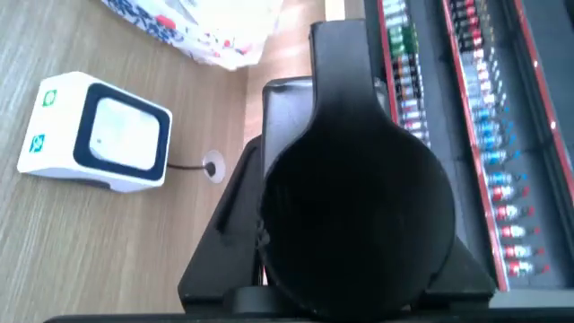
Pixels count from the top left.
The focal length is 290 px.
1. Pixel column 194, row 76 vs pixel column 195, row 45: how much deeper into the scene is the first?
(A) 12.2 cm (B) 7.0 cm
B
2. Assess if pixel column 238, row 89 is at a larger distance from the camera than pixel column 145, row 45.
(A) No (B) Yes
B
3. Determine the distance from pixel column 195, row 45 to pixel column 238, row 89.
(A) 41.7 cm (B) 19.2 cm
B
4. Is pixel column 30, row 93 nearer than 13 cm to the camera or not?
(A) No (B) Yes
A
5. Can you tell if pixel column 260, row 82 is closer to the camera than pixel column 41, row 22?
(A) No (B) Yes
A
